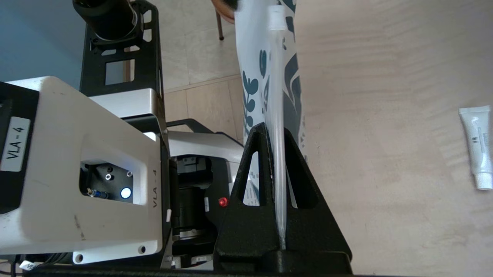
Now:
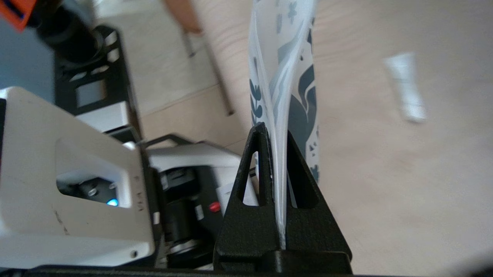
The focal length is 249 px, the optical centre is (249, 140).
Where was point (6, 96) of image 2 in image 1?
[40, 88]
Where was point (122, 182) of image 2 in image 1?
[140, 175]
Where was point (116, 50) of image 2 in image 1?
[150, 30]
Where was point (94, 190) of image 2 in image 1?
[110, 175]
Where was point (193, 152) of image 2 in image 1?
[209, 142]
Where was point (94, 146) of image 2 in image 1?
[119, 139]
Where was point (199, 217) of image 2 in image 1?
[206, 209]
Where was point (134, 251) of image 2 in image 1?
[143, 247]
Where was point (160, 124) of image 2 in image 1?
[179, 104]
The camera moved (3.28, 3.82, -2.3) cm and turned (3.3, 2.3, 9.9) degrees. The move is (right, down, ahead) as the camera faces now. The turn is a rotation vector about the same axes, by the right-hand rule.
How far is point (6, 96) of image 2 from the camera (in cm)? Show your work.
Match in image 1: (40, 88)
Lens distortion: too large to triangulate
Depth by eye ≈ 21.5 cm
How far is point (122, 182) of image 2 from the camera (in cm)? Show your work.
Match in image 1: (140, 175)
Lens distortion: small
With the camera's turn undone = (140, 175) rotated by (-3.3, -2.3, -9.9) degrees = (136, 210)
Disparity in y = 210 - 182 = 28 px
Pixels from centre = 210 - 140 = 70 px
Depth = (focal length × move down - pixels from centre × move ahead) / disparity = (249 × 3.82 - 70 × (-2.3)) / 28 = (951.18 - (-161)) / 28 = 1112.18 / 28 = 39.7 cm
